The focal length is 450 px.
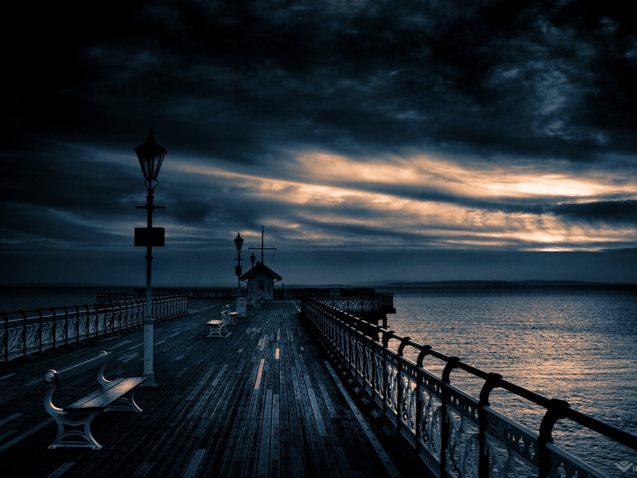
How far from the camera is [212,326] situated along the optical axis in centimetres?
1834

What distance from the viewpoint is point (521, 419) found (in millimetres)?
18104

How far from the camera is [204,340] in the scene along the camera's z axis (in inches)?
697

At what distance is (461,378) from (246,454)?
22283 millimetres

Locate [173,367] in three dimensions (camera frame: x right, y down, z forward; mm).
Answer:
(-3797, 3375, 12031)

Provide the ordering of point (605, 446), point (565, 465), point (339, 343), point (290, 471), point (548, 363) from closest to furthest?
point (565, 465) < point (290, 471) < point (339, 343) < point (605, 446) < point (548, 363)

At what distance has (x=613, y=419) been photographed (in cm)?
1889

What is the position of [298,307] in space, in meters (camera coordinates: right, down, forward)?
(-1.80, 6.30, 41.87)

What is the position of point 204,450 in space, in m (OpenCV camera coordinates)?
(-1.47, 2.73, 5.91)

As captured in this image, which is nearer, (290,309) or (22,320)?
(22,320)

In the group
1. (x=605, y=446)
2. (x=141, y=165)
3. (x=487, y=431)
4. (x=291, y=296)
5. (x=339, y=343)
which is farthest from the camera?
(x=291, y=296)

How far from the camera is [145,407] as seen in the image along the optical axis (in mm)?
8050

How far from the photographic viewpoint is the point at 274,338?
18405 millimetres

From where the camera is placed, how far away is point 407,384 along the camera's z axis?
6218 millimetres

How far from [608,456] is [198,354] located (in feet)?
45.8

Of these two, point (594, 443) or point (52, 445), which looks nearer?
point (52, 445)

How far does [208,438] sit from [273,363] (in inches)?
246

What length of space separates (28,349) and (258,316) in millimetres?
17120

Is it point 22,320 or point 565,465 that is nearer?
point 565,465

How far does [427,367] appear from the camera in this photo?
1105 inches

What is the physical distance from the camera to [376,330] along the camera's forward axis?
26.7 feet

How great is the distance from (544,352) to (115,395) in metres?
39.8

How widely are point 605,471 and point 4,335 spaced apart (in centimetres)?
1812
